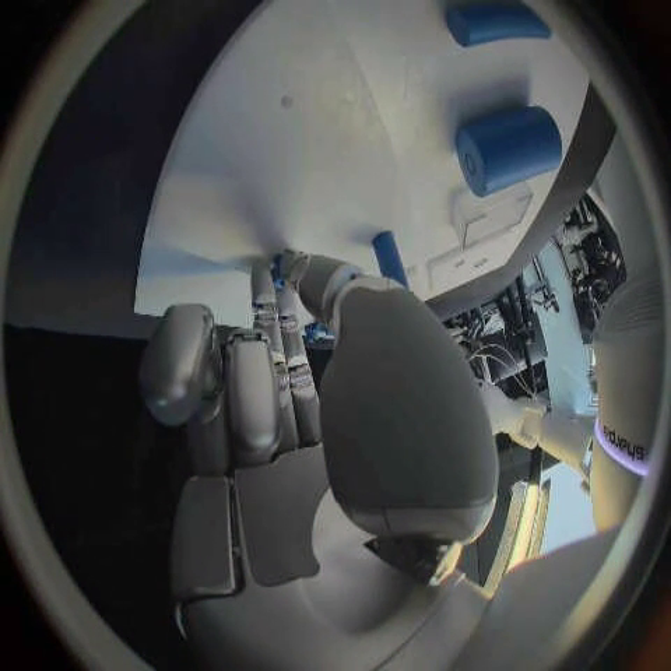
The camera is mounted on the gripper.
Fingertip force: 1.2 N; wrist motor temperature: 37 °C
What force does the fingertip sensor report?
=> 1.2 N
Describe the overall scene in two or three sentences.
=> A grey robotic hand reaches toward a white tabletop, seen through a round, wide-angle lens. Several blue cylindrical pieces are on the table. Cables, dark equipment and part of a pale robot arm are visible on the right.
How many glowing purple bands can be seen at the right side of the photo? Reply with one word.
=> One
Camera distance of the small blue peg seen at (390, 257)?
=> 11.8 cm
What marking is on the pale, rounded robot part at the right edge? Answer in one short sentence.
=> It has dark lettering that appears upside down.
